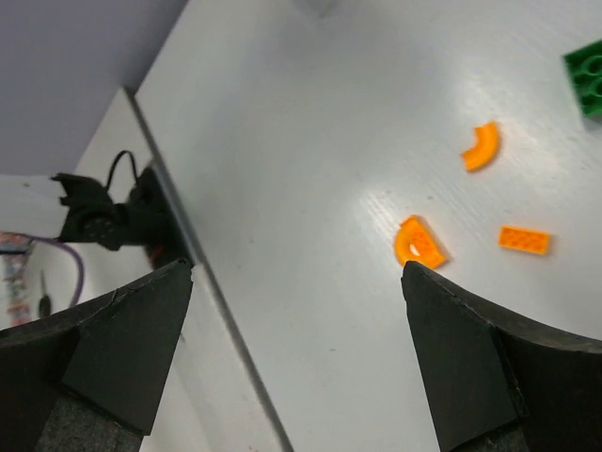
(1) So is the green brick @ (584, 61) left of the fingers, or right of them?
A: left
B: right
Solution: B: right
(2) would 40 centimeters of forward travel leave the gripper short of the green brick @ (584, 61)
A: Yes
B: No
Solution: B: No
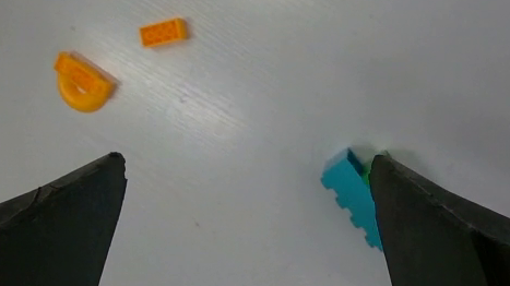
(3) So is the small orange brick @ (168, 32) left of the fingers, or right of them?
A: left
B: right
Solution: A: left
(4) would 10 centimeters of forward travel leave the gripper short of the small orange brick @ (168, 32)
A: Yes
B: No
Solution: A: Yes
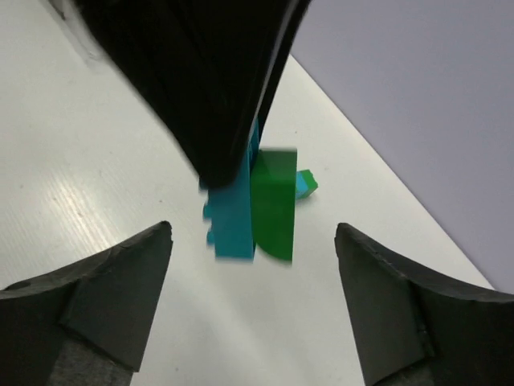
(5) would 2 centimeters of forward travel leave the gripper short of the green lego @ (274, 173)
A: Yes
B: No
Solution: B: No
